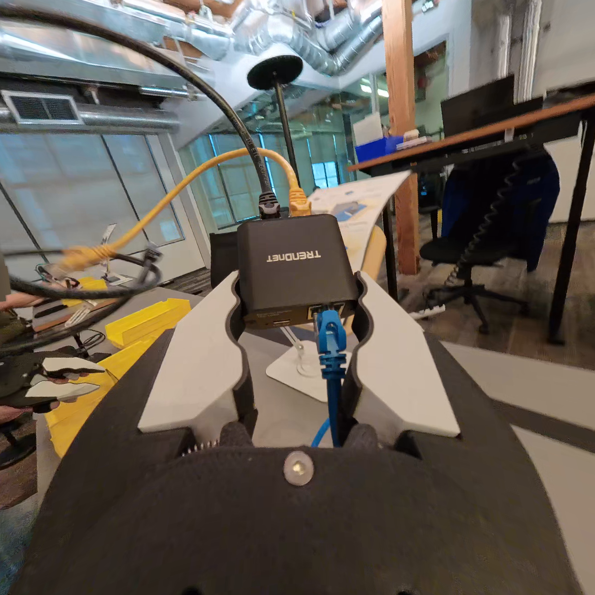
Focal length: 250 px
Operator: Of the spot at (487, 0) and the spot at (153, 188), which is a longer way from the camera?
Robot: The spot at (153, 188)
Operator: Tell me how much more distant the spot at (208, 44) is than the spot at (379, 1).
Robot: 1.8 ft
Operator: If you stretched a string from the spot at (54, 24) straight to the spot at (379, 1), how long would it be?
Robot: 11.0 ft
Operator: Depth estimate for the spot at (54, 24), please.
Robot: 0.4 ft
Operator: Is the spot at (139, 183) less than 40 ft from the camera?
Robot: Yes
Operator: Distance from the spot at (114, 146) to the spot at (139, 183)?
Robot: 2.1 ft
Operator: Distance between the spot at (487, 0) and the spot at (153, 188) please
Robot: 18.0 ft
